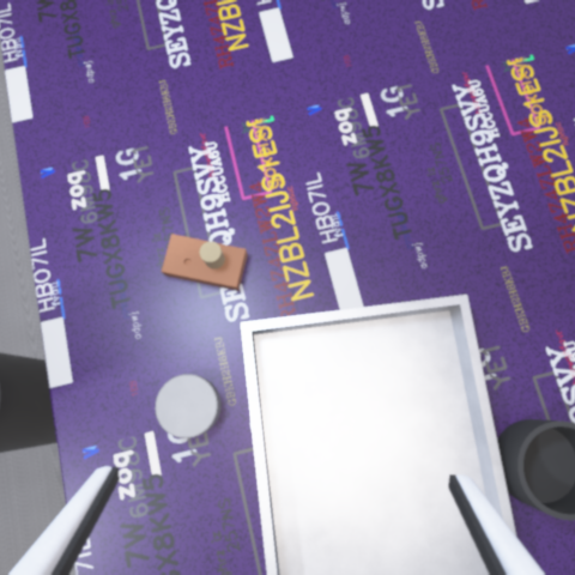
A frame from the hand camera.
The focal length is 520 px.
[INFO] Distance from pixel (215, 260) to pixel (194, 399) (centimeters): 10.8
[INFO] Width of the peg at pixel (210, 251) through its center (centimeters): 1.7
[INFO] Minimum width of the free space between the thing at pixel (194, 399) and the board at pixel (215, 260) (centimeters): 7.5
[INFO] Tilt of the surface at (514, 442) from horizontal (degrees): 90
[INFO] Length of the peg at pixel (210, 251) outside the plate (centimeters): 2.3
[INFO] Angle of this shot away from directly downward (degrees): 12
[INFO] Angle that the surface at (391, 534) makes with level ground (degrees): 0
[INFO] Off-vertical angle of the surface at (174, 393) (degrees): 90
